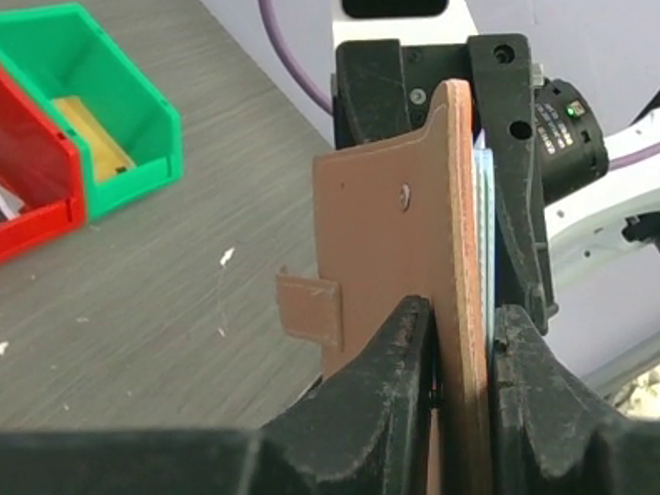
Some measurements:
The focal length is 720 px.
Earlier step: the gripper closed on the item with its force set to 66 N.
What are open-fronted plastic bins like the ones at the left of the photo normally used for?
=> Storing and sorting small items
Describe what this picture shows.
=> A close-up from a gripper holding a flat item with a stitched edge, with another black gripper on a robot arm right behind it and plastic bins on a wood-look surface to the left.
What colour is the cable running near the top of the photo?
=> The cable is purple.
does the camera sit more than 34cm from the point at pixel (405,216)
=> No.
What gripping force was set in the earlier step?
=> 66 N
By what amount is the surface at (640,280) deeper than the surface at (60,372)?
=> My estimate is 28.7cm.
